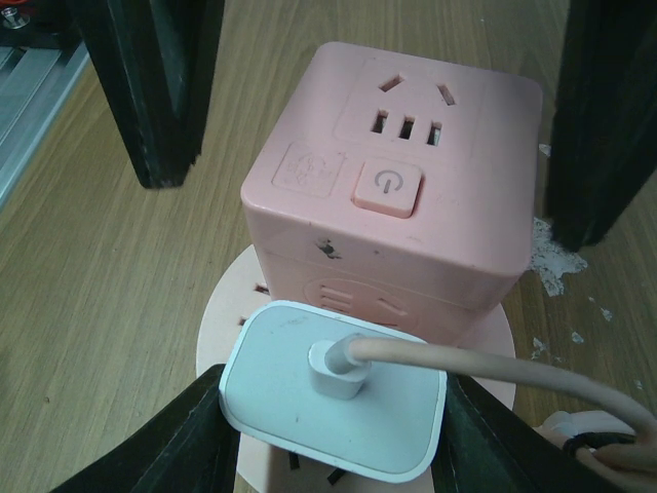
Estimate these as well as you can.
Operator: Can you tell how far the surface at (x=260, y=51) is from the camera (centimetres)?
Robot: 24.4 cm
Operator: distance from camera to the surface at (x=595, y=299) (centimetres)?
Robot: 16.4 cm
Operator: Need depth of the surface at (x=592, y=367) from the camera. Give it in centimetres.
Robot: 15.1 cm
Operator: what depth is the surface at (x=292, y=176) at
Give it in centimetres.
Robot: 8.3 cm
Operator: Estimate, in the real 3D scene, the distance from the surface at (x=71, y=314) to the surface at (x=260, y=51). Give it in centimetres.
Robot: 18.0 cm
